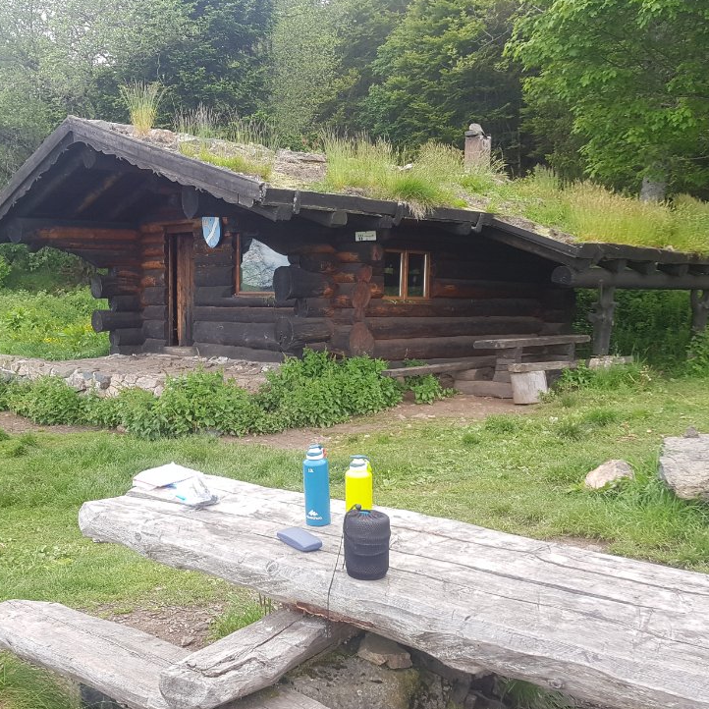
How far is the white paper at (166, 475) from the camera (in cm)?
375.6
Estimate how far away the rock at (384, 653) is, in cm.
295.3
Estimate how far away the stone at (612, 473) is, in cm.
560.2
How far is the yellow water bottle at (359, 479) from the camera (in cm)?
283.8
